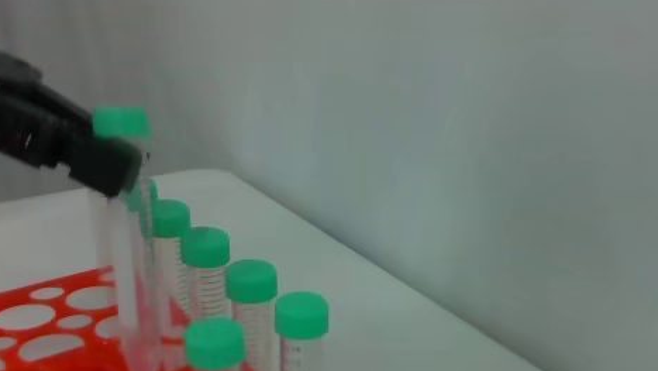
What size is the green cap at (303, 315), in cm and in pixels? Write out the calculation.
True span: about 1.9 cm
Opposite edges: (275, 315), (327, 315)
Apparent span = 327 - 275 = 52 px
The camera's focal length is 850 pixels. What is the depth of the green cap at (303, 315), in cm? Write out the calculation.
Depth = focal length * true span / apparent span = 850 * 1.9 / 52 = 31.1 cm
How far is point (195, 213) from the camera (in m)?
0.657
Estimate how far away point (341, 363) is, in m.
0.492
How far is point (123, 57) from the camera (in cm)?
85.3
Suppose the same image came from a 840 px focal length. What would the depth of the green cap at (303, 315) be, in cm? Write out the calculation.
Depth = focal length * true span / apparent span = 840 * 1.9 / 52 = 30.7 cm
